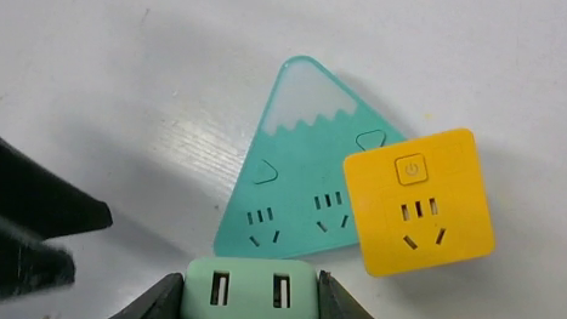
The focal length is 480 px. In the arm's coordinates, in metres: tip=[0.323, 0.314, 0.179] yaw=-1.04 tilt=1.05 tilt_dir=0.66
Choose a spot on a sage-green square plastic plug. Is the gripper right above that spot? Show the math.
Sage-green square plastic plug: pixel (250, 309)
Spot straight below the gripper: (250, 287)
Error right in the image ≈ 0.004 m
Error up in the image ≈ -0.007 m
Image right, in the arm's axes = (cos(yaw), sin(yaw)) = (cos(-1.04), sin(-1.04)) = (0.506, -0.862)
Image up, in the arm's axes = (-sin(yaw), cos(yaw)) = (0.862, 0.506)
Move = error right · image right + error up · image up = 0.004 · (0.506, -0.862) + (-0.007) · (0.862, 0.506) = (-0.004, -0.007) m
Target = tip + move = (0.323, 0.314) + (-0.004, -0.007) = (0.319, 0.307) m
Length of the move = √((-0.004)² + (-0.007)²) = 0.008 m
Lined up (within 0.02 m)? 0.008 < 0.02, so yes
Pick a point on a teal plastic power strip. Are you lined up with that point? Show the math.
Teal plastic power strip: pixel (288, 209)
Spot straight below the gripper: (250, 287)
Error right in the image ≈ -0.013 m (measured in the arm's xy plane; from this camera angle, the point appears right of the landing spot)
Error up in the image ≈ 0.051 m
Image right, in the arm's axes = (cos(yaw), sin(yaw)) = (cos(-1.04), sin(-1.04)) = (0.506, -0.862)
Image up, in the arm's axes = (-sin(yaw), cos(yaw)) = (0.862, 0.506)
Move = error right · image right + error up · image up = -0.013 · (0.506, -0.862) + 0.051 · (0.862, 0.506) = (0.037, 0.037) m
Target = tip + move = (0.323, 0.314) + (0.037, 0.037) = (0.360, 0.351) m
Length of the move = √(0.037² + 0.037²) = 0.052 m
Lined up (within 0.02 m)? 0.052 ≥ 0.02, so no
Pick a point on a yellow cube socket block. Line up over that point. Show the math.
Yellow cube socket block: pixel (418, 197)
Spot straight below the gripper: (250, 287)
Error right in the image ≈ 0.058 m
Error up in the image ≈ 0.043 m
Image right, in the arm's axes = (cos(yaw), sin(yaw)) = (cos(-1.04), sin(-1.04)) = (0.506, -0.862)
Image up, in the arm's axes = (-sin(yaw), cos(yaw)) = (0.862, 0.506)
Move = error right · image right + error up · image up = 0.058 · (0.506, -0.862) + 0.043 · (0.862, 0.506) = (0.066, -0.028) m
Target = tip + move = (0.323, 0.314) + (0.066, -0.028) = (0.389, 0.286) m
Length of the move = √(0.066² + (-0.028)²) = 0.072 m
Lined up before moving (within 0.02 m)? 0.072 ≥ 0.02, so no
